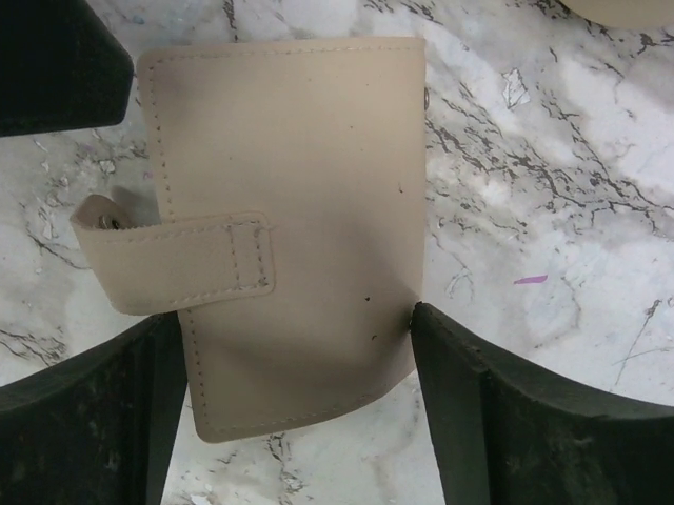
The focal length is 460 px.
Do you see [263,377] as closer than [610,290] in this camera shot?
Yes

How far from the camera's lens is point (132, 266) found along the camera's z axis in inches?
4.36

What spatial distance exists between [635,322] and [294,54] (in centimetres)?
15.6

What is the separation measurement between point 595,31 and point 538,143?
3.7cm

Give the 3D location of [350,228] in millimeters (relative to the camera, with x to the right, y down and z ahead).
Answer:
(3, -7, 128)

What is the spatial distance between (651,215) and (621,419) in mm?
144

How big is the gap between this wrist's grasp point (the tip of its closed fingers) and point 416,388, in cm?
5.9

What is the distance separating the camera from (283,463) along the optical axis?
178mm

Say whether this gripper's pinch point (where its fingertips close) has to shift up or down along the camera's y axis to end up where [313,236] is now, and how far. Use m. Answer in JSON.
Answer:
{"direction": "up", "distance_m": 0.024}

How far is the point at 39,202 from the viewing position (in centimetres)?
14.1

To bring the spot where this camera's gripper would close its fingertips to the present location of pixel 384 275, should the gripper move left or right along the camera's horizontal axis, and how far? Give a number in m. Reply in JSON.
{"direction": "right", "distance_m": 0.026}

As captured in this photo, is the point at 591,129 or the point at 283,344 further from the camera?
the point at 591,129

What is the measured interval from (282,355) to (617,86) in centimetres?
13.5

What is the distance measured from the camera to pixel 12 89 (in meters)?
0.061

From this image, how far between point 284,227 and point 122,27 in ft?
0.252

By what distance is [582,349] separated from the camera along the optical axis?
176 mm

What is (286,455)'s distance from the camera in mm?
177

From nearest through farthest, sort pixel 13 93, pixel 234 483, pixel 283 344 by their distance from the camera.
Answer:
pixel 13 93, pixel 283 344, pixel 234 483

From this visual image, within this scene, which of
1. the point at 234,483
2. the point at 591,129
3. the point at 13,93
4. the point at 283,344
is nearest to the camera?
the point at 13,93

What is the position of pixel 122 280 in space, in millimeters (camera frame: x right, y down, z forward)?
(-54, 7, 111)

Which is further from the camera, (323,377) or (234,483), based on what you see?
(234,483)

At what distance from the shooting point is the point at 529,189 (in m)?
0.156

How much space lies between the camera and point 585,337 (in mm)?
175

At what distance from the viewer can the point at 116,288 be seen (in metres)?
0.112

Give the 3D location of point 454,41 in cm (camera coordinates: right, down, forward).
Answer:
(3.6, -6.4, 14.0)

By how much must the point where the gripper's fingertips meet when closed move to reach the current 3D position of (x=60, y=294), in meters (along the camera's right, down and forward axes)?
(-0.082, -0.006, 0.002)

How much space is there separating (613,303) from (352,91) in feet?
0.415
